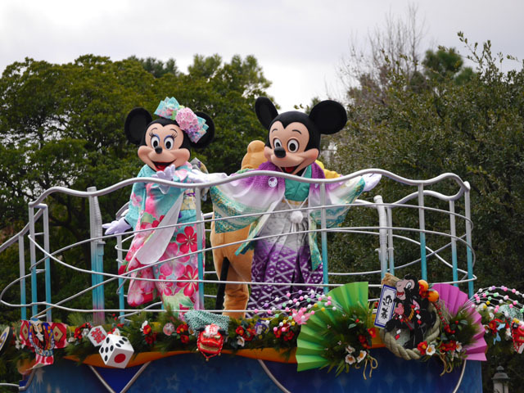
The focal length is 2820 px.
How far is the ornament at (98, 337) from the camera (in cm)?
2050.0
